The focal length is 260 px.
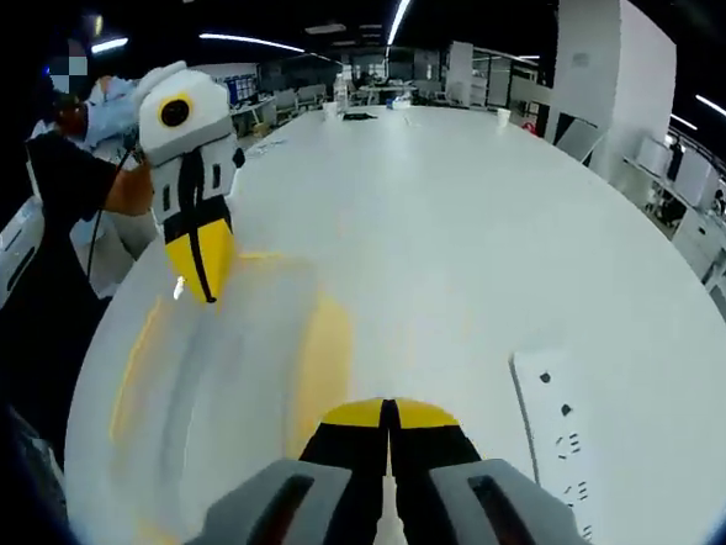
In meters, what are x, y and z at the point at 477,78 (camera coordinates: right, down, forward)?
(2.530, -4.671, 4.438)

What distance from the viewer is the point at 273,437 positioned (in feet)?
0.52

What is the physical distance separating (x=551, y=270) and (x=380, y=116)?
1.09 metres

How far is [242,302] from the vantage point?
261mm

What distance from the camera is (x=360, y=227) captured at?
34.3 centimetres

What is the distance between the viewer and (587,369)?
15.8cm

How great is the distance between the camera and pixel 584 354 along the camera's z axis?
6.68 inches

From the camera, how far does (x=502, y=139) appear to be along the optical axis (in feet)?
2.43

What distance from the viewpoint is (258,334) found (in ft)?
0.75

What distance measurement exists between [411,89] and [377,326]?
623.8cm

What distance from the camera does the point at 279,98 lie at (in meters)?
5.00

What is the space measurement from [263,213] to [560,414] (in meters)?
0.46

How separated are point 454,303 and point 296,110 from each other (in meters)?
6.51

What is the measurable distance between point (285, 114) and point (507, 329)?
6515 mm

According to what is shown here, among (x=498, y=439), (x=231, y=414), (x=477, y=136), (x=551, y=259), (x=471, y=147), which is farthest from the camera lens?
(x=477, y=136)

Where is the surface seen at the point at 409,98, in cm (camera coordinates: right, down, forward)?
(23.4, -98.3, 120.6)

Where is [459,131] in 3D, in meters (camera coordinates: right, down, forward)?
(0.331, -0.516, 0.793)

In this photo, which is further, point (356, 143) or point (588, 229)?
point (356, 143)

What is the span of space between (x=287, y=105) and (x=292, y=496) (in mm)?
6712

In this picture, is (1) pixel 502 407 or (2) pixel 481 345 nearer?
(1) pixel 502 407

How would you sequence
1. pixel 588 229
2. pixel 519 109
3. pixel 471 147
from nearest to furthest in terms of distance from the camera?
pixel 588 229, pixel 471 147, pixel 519 109

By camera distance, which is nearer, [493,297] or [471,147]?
[493,297]

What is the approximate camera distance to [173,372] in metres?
0.20
